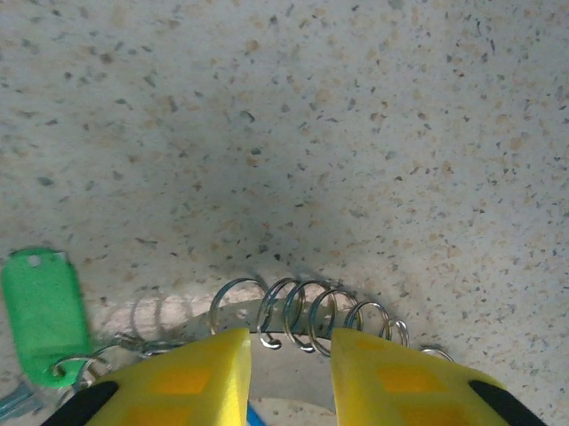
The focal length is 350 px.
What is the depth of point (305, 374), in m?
0.13
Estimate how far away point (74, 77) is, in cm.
9.6
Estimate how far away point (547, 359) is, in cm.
13.8
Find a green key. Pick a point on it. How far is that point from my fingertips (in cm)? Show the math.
Where the fingertips would meet: pixel (291, 345), depth ≈ 9.3 cm
Green key: pixel (40, 286), depth ≈ 10.8 cm
Ahead = object depth - fingertip depth = 10.8 - 9.3 = 1.5 cm
Right of the fingertips ≈ -7.9 cm
Down from the fingertips ≈ -1.3 cm
Distance = sqrt(ahead^2 + right^2 + down^2) = sqrt(1.5^2 + (-7.9)^2 + (-1.3)^2) = 8.1 cm
